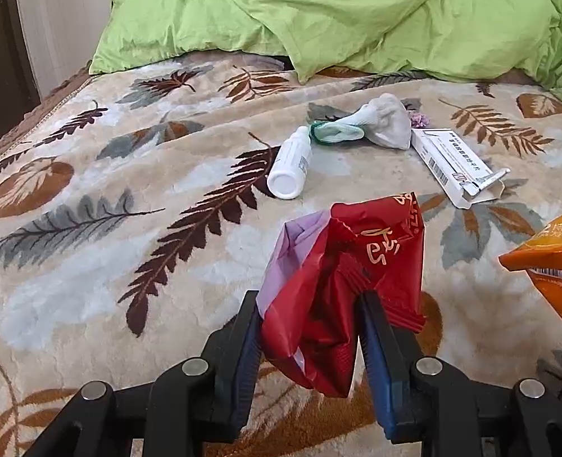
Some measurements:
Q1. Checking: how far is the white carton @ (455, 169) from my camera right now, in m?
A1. ~0.287 m

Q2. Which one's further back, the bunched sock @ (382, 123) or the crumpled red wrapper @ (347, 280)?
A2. The bunched sock

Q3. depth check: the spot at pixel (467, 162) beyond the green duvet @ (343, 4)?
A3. No

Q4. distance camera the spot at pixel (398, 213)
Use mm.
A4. ~122 mm

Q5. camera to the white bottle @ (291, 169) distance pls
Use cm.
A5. ~27.5 cm

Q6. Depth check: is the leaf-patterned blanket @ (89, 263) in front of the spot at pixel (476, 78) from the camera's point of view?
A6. Yes

